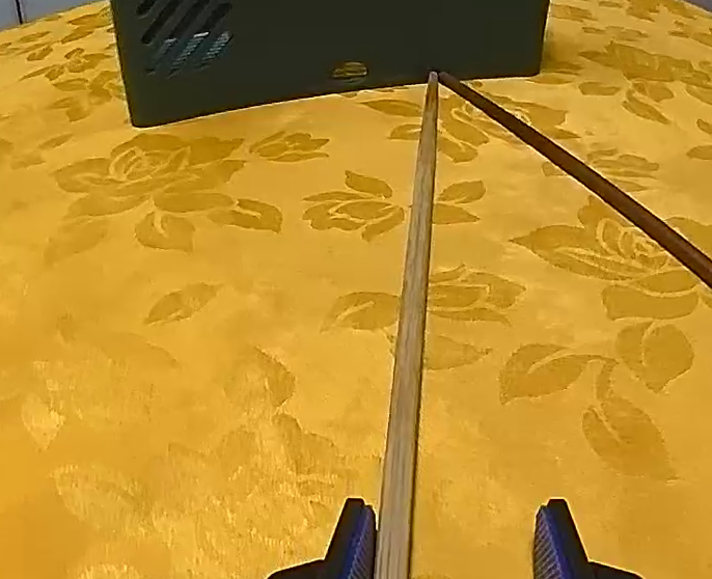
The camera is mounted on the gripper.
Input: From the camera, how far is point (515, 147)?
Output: About 26 cm.
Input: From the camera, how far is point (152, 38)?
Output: About 26 cm.
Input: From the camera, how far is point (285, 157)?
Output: About 25 cm.
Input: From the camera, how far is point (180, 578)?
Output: About 12 cm.
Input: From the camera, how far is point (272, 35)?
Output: About 27 cm.
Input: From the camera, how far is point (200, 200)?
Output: About 23 cm.
